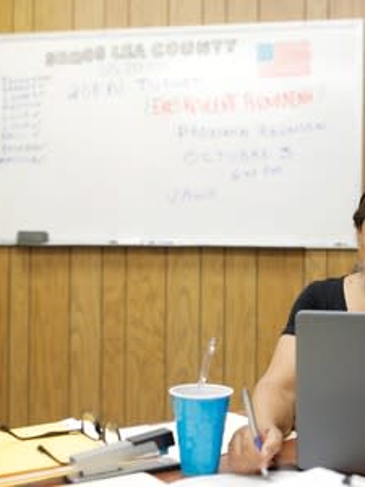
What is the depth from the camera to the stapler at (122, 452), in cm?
102.8
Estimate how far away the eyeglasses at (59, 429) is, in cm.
118.3
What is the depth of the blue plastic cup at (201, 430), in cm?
97.9
